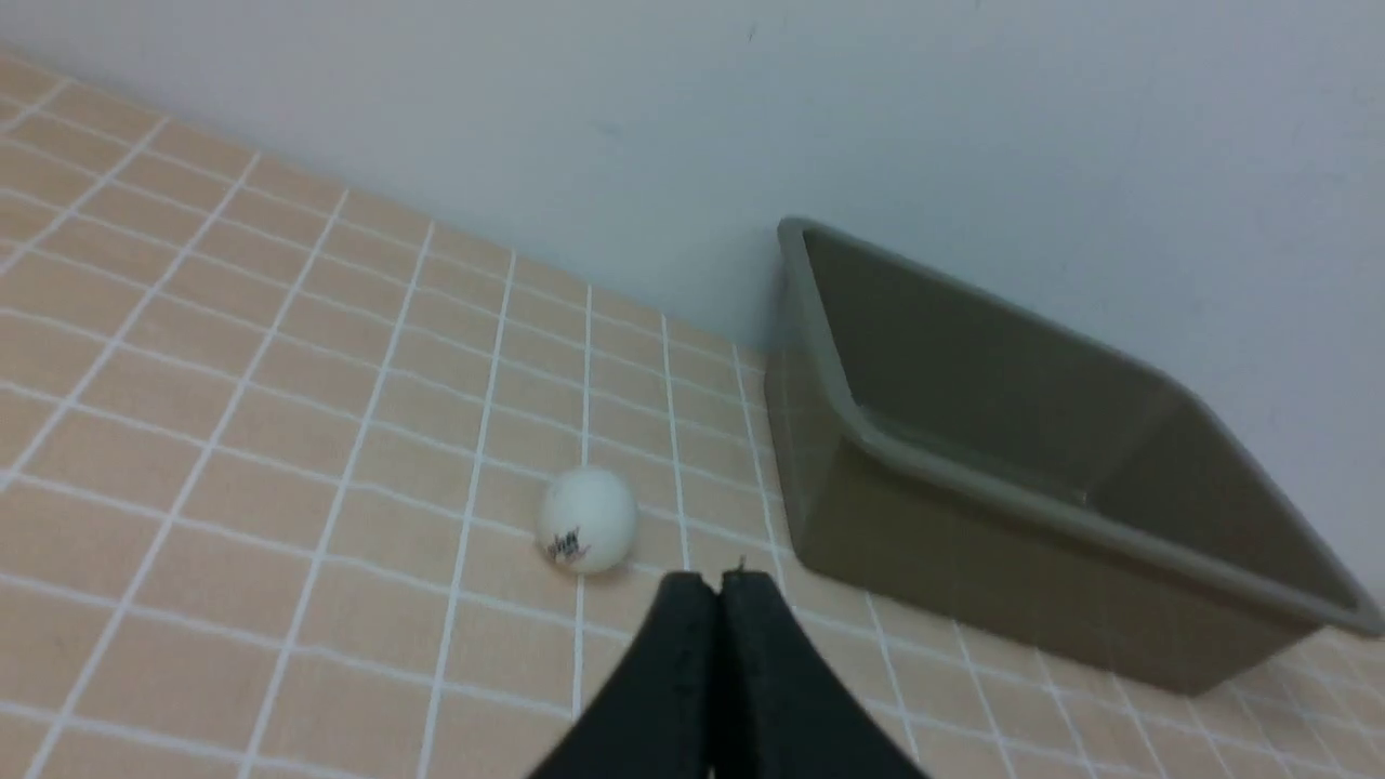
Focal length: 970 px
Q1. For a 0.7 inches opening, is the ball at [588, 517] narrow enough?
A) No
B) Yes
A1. A) No

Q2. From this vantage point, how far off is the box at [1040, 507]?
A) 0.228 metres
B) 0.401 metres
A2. B) 0.401 metres

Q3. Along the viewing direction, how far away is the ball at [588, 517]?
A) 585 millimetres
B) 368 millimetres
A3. B) 368 millimetres

